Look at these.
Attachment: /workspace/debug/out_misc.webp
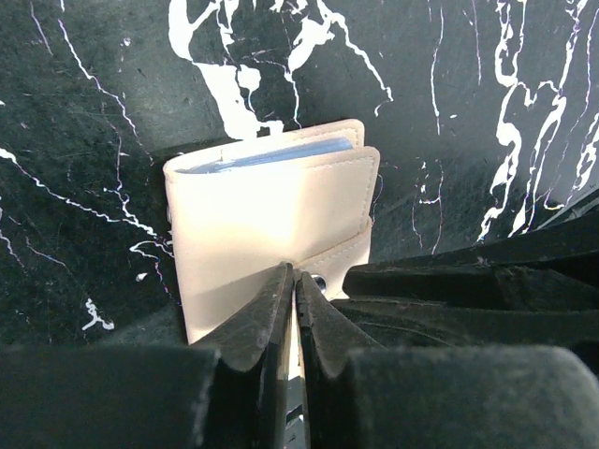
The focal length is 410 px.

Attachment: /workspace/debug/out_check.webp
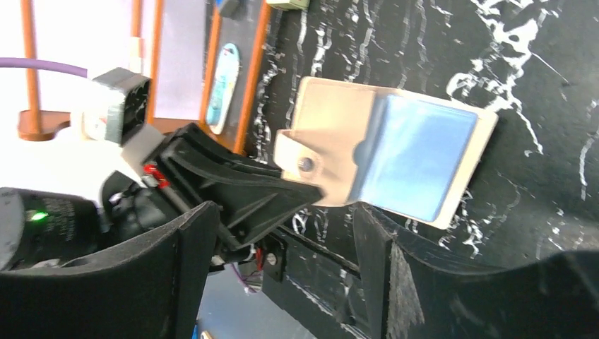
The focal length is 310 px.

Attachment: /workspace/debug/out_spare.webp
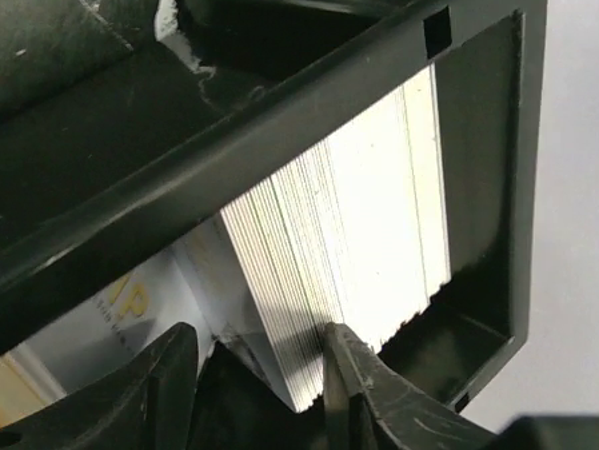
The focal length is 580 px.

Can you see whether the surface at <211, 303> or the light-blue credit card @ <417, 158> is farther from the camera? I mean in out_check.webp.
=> surface at <211, 303>
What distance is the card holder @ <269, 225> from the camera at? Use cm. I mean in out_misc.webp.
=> 13.7
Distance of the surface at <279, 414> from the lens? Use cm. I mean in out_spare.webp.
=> 17.5
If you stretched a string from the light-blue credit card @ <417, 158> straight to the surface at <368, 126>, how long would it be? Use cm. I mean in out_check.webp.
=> 5.0
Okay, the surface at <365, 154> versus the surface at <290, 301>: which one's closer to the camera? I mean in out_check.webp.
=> surface at <365, 154>
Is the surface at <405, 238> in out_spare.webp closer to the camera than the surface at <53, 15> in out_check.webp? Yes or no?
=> yes
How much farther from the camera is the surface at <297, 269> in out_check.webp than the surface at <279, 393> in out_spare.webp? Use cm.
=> 29.7
